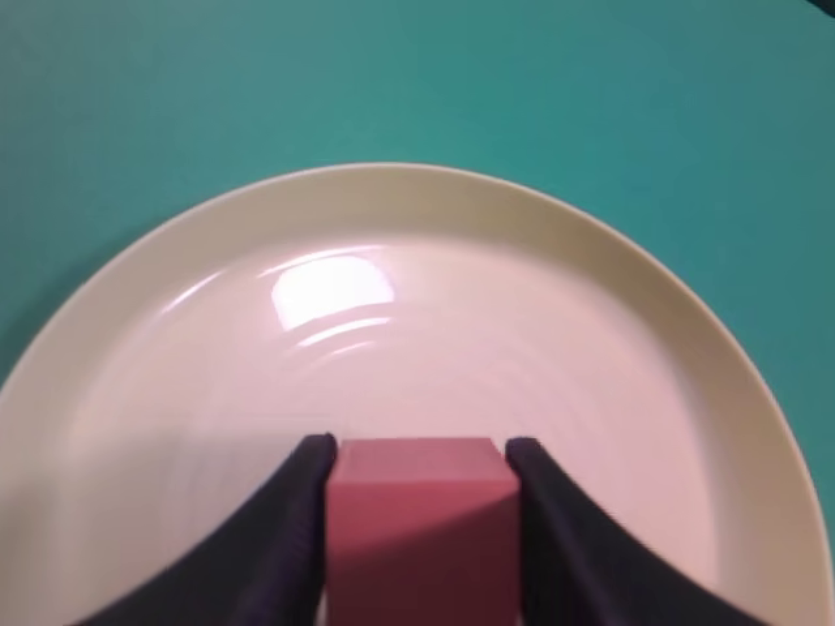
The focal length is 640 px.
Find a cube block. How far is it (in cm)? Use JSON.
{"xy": [422, 523], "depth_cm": 9.4}
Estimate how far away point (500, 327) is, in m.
0.19
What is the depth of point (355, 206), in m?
0.19
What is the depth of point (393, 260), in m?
0.19
